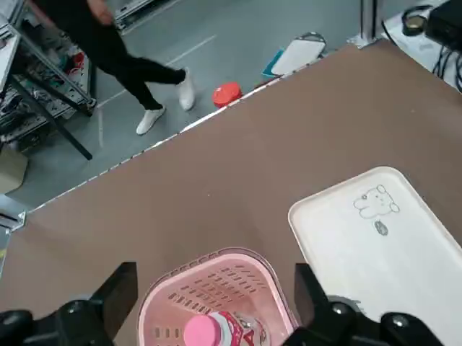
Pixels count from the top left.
Q: Lining up with the pink basket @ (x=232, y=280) — what's the left/right and up/down move for the gripper? A rough figure will do. Don't use digits.
A: right zero centimetres and down fourteen centimetres
Q: How far in front of the tool tip does the bottle sit along the gripper's pointing direction, ignoring sideways offset? A rough figure will do. Don't use digits.
A: fifteen centimetres
Q: fingertips to the pink basket, forward component along the approach axis only? A rough figure will do. Don't use digits.
A: twenty-six centimetres
Q: how about the bottle, up or down from the gripper's centerline in the gripper cam?
A: down
